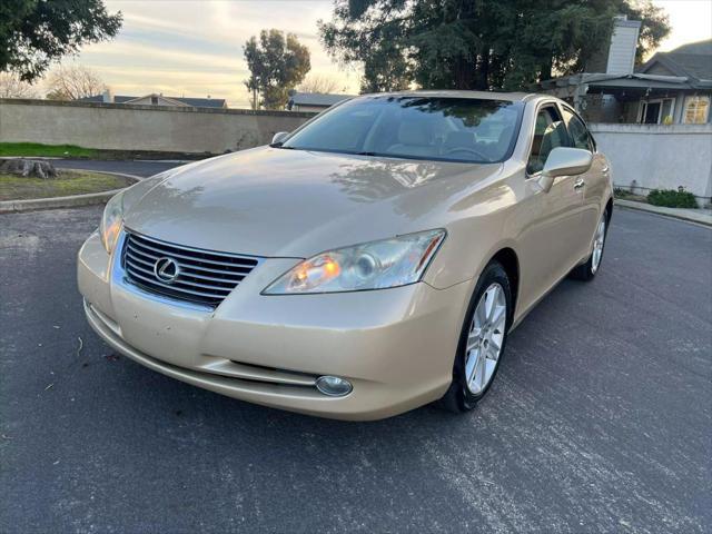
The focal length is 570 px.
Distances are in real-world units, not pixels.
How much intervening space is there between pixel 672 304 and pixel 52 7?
55.4 ft

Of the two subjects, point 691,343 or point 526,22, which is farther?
point 526,22

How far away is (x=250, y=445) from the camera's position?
2.47m

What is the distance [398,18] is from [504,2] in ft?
13.5

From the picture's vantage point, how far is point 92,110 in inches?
810

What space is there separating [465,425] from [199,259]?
58.2 inches

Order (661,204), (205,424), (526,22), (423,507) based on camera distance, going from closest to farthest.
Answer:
(423,507), (205,424), (661,204), (526,22)

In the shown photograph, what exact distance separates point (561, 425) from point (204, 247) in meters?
1.91

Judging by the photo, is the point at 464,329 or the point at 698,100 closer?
the point at 464,329

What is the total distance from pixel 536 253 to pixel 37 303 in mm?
3394

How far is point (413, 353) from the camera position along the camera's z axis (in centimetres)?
219

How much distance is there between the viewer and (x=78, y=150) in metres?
19.9

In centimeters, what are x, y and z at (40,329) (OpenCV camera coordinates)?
(-197, 39, 355)

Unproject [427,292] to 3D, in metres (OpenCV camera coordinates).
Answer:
(0.28, 0.10, 2.19)

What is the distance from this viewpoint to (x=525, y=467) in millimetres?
2438

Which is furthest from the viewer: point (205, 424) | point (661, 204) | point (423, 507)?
point (661, 204)

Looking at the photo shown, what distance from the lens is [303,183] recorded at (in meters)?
2.81

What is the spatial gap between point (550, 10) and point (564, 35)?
1.15 metres

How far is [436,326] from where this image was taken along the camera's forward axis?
2.24 metres

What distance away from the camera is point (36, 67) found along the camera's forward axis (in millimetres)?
16281

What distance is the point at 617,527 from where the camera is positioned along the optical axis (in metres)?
2.11

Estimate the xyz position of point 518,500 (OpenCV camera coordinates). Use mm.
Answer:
(642, 918, 2230)

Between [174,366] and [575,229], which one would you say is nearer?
[174,366]
